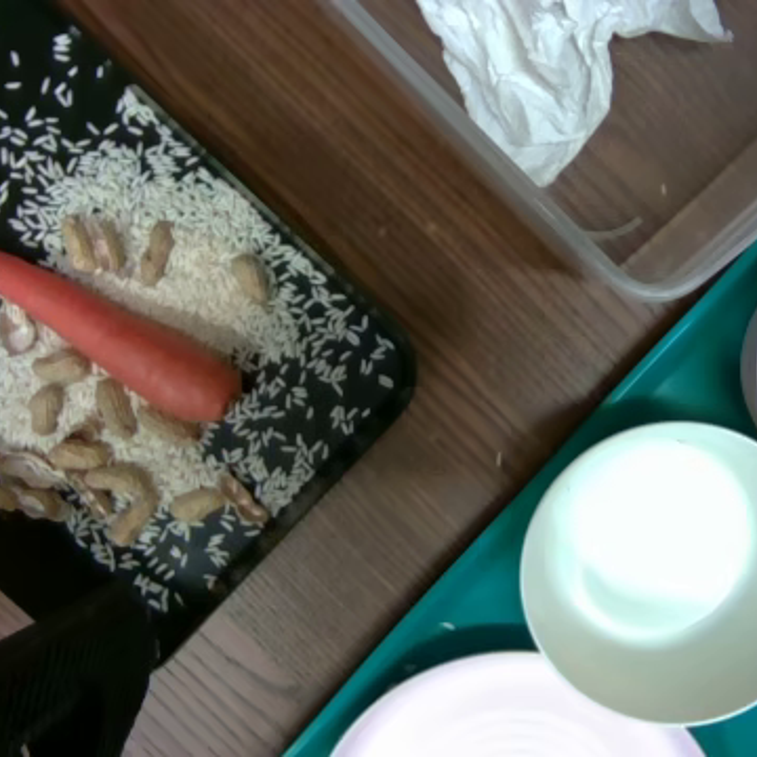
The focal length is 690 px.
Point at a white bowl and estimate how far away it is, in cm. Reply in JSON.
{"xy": [676, 568], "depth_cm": 29.7}
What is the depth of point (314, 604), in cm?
31.2
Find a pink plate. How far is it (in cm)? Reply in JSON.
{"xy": [488, 705], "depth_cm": 30.6}
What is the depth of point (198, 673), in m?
0.31
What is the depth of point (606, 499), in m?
0.29
